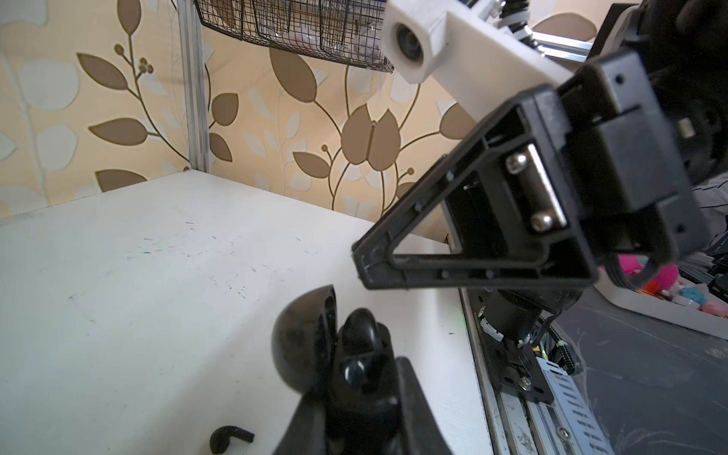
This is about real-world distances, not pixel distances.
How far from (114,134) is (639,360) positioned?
101.6 centimetres

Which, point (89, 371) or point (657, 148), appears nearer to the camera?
point (657, 148)

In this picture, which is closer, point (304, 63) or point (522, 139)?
point (522, 139)

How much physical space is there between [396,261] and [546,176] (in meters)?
0.06

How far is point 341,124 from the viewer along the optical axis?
2.090ft

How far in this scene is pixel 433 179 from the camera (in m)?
0.09

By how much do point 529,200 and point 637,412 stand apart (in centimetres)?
41.7

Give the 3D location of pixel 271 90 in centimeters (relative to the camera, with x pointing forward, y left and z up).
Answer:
(64.0, 23.3, 32.2)

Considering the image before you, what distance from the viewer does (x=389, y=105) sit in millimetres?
597

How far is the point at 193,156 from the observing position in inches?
27.99

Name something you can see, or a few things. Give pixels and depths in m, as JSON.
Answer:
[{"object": "open black charging case", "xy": [303, 342], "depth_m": 0.073}]

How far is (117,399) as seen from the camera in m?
0.22

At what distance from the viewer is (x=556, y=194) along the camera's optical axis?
0.08 m

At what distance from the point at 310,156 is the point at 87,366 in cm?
55.0

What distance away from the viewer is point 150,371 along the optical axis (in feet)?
0.79

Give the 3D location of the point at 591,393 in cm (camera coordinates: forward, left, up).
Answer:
(32.2, -28.9, -19.7)

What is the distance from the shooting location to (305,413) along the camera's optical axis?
6.7 cm

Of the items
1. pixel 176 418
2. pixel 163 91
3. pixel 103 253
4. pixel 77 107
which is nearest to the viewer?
pixel 176 418
